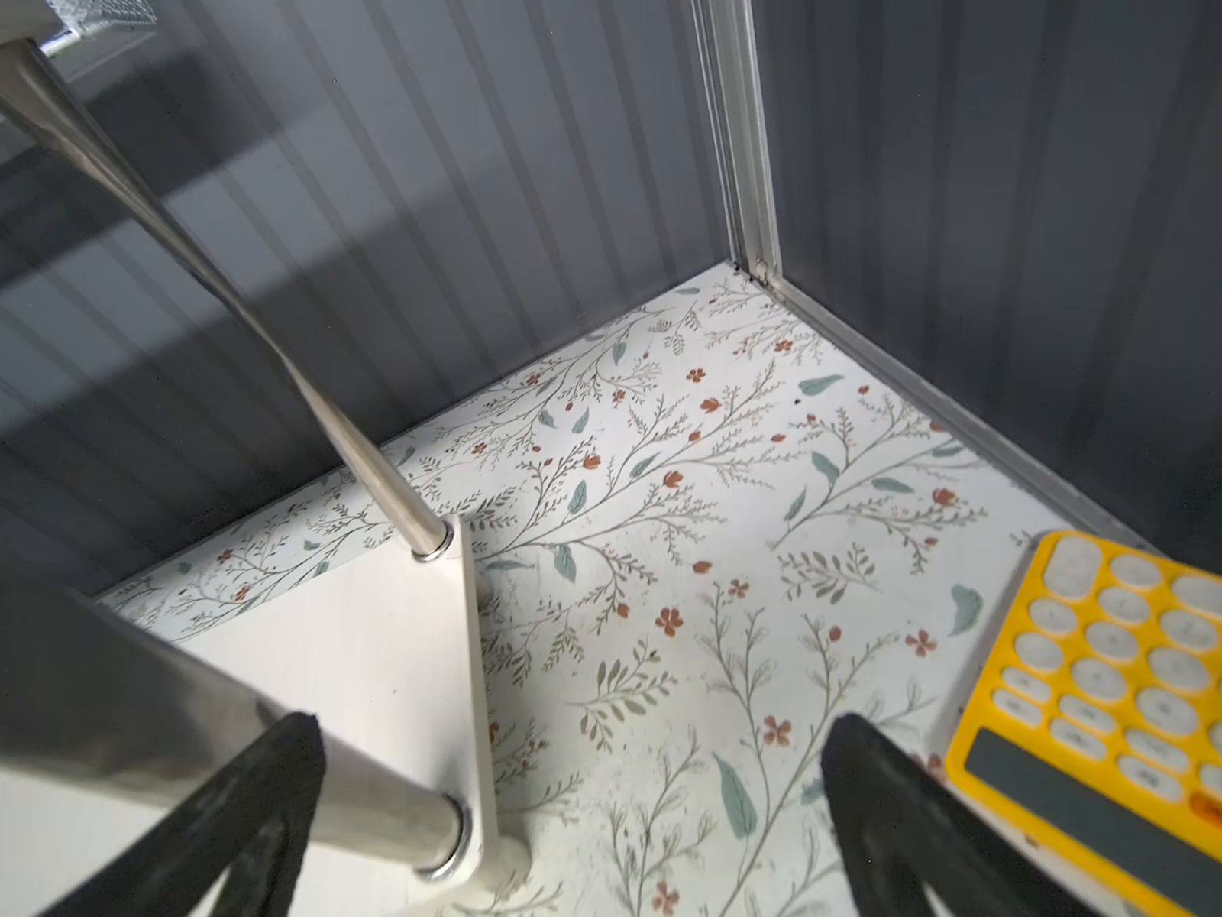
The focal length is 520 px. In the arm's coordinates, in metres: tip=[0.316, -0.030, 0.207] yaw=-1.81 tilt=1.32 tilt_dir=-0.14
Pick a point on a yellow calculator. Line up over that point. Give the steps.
Yellow calculator: at (1152, 698)
Spot straight below the gripper: below the image
Gap right in the image ~ 0.179 m
Gap up in the image ~ 0.051 m
Image right, in the arm's axes = (cos(yaw), sin(yaw)) = (cos(-1.81), sin(-1.81)) = (-0.237, -0.972)
Image up, in the arm's axes = (-sin(yaw), cos(yaw)) = (0.972, -0.237)
Move = gap right * image right + gap up * image up = 0.179 * (-0.237, -0.972) + 0.051 * (0.972, -0.237) = (0.007, -0.186) m
New position = tip + move = (0.316, -0.030) + (0.007, -0.186) = (0.323, -0.216) m
Distance to move = sqrt(0.007**2 + (-0.186)**2) = 0.186 m
Already lined up (within 0.02 m)? 0.186 >= 0.02, so no
